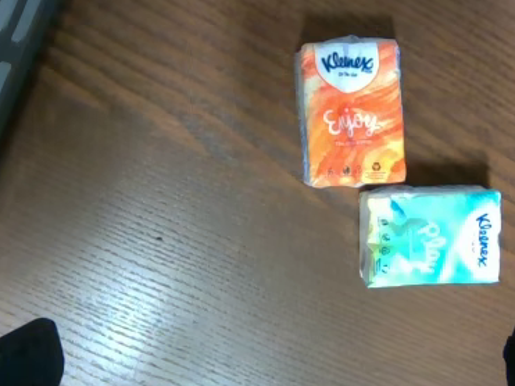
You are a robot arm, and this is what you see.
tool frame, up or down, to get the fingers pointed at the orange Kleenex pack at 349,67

up

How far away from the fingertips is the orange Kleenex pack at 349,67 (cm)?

approx. 16.8 centimeters

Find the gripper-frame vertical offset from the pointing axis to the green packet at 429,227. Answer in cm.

5.1 centimeters down

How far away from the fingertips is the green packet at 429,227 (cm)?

approx. 16.3 centimeters

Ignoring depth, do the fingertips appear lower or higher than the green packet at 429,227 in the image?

lower

